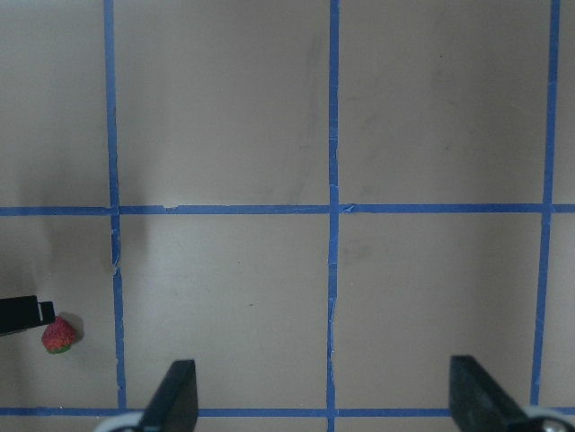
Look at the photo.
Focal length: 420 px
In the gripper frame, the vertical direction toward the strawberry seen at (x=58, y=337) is down.
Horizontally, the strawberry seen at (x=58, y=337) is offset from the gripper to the left.
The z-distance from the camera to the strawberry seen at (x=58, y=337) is 45.2 centimetres.
